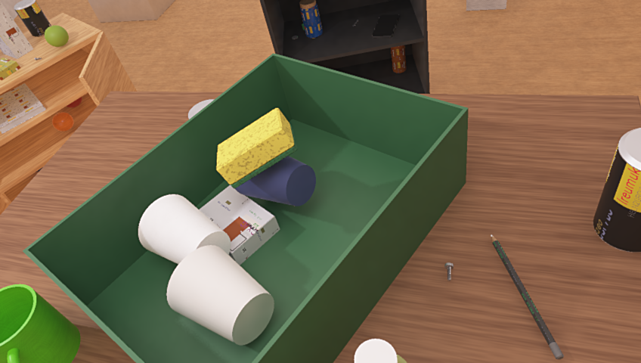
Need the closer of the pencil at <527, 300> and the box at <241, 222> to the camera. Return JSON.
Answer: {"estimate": "pencil"}
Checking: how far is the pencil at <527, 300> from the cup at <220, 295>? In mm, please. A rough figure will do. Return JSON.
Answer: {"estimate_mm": 306}
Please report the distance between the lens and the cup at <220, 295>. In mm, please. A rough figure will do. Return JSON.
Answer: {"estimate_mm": 473}
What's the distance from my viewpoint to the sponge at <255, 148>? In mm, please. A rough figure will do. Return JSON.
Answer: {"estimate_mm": 527}
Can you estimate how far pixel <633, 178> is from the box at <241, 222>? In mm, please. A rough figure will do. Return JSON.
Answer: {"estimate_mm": 417}
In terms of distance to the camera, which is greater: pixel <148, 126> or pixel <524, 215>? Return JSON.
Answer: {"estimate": "pixel <148, 126>"}
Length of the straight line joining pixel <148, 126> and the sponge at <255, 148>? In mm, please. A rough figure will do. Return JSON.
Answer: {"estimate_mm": 389}
